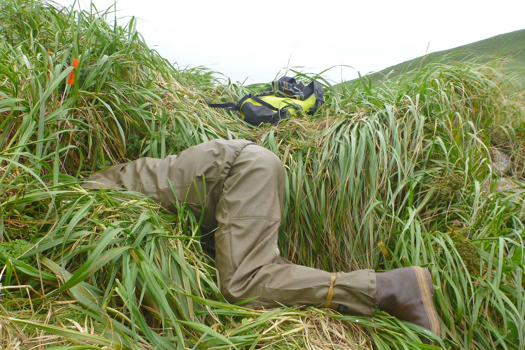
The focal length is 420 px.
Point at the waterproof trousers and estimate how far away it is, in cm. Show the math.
Pixel: (242, 223)
Edge pixels: (141, 158), (373, 314)
Apparent span = √((373 − 141)² + (314 − 158)²) = 280 px
True span ≈ 70.9 cm
Depth = focal length × true span / apparent span = 420 × 70.9 / 280 = 106.4 cm
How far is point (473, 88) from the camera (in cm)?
151.4
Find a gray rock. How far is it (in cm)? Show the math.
Pixel: (503, 185)
Edge pixels: (482, 186), (523, 184)
Apparent span = √((523 − 482)² + (186 − 184)²) = 41 px
True span ≈ 12.9 cm
Depth = focal length × true span / apparent span = 420 × 12.9 / 41 = 132.1 cm
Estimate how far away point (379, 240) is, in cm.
119.3
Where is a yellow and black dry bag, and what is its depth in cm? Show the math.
Pixel: (278, 102)
Edge pixels: (209, 106), (323, 93)
Apparent span = √((323 − 209)² + (106 − 93)²) = 115 px
True span ≈ 45.0 cm
Depth = focal length × true span / apparent span = 420 × 45.0 / 115 = 164.3 cm
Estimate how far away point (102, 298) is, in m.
0.853
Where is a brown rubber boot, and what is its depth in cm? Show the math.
Pixel: (408, 297)
Edge pixels: (385, 271), (440, 335)
Apparent span = √((440 − 385)² + (335 − 271)²) = 84 px
True span ≈ 19.6 cm
Depth = focal length × true span / apparent span = 420 × 19.6 / 84 = 98.0 cm
